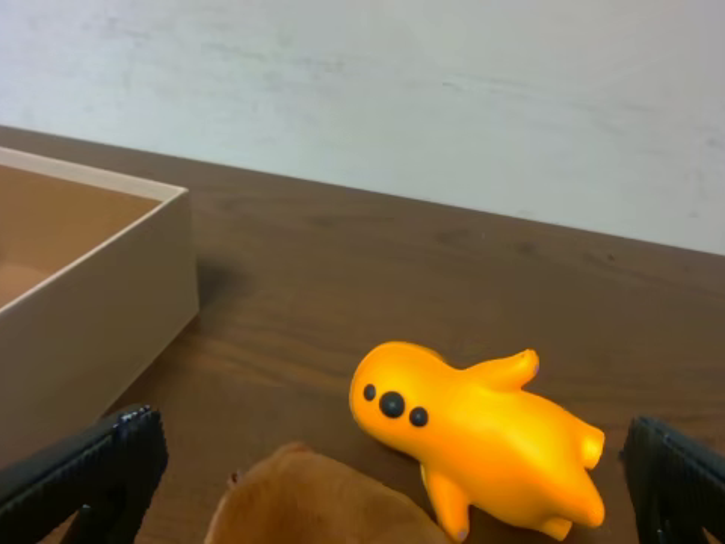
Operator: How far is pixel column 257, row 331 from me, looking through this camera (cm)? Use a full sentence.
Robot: The camera is separated from pixel column 257, row 331 by 37.8 cm.
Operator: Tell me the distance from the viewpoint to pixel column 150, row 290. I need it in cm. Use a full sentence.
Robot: Relative to the camera, pixel column 150, row 290 sits at a depth of 31.6 cm.
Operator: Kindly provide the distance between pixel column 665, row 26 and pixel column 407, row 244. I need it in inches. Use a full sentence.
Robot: Pixel column 407, row 244 lies at a distance from pixel column 665, row 26 of about 13.4 in.
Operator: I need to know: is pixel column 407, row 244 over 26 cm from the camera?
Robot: Yep.
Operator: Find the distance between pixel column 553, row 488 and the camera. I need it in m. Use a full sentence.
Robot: Pixel column 553, row 488 is at a depth of 0.219 m.
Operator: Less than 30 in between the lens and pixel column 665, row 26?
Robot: Yep.
